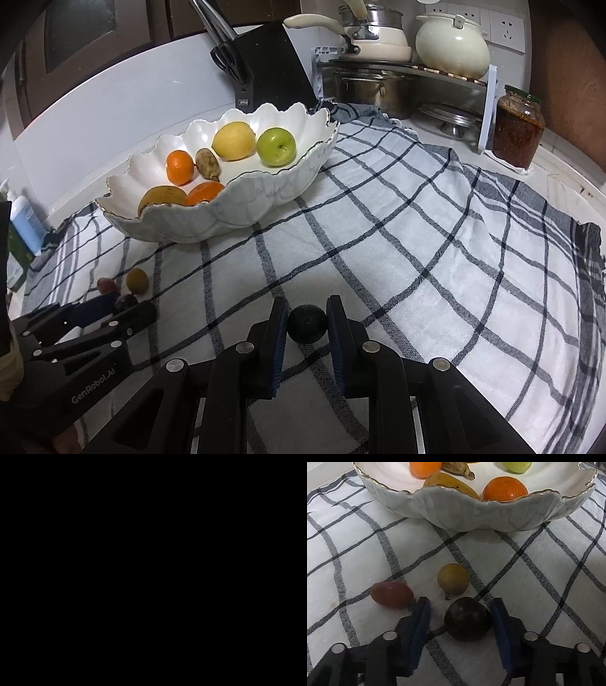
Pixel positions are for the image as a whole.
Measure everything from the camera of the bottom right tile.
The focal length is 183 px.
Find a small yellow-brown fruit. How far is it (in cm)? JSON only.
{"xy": [453, 578], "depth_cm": 12.5}
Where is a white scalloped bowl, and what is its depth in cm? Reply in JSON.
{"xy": [477, 512], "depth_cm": 11.1}
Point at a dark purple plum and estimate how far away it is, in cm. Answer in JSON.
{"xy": [467, 618], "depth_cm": 10.5}
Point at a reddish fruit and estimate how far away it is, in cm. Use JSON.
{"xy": [392, 595], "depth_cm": 11.8}
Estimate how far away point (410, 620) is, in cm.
8.9
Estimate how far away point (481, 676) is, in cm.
9.7
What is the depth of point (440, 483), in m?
0.141
